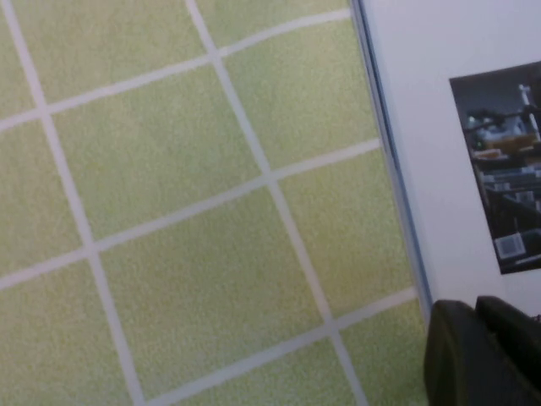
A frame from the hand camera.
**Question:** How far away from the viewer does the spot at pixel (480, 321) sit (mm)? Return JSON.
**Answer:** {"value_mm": 98}

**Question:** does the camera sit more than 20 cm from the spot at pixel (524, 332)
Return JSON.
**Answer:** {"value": false}

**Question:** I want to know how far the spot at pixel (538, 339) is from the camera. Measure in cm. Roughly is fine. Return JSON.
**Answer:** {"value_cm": 9}

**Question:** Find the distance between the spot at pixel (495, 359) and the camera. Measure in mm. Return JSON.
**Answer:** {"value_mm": 84}

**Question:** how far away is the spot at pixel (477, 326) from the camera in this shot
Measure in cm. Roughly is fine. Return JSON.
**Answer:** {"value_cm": 10}

